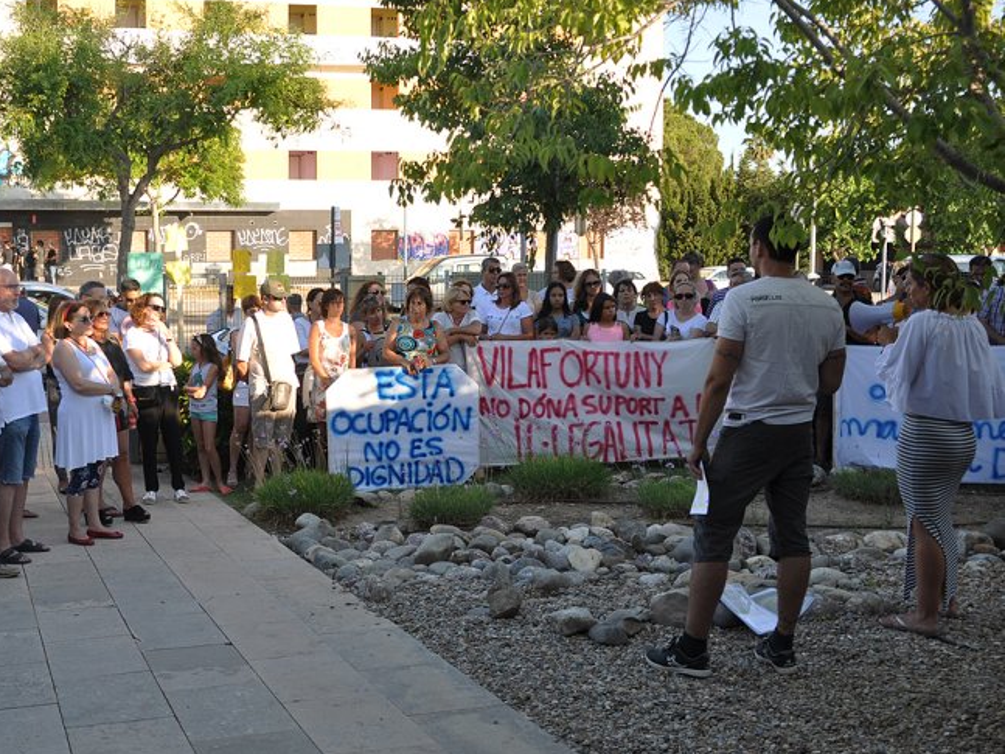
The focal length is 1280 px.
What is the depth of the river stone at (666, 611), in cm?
695.3
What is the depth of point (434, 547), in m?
8.95
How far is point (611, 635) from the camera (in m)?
6.73
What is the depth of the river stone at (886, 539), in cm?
912.5
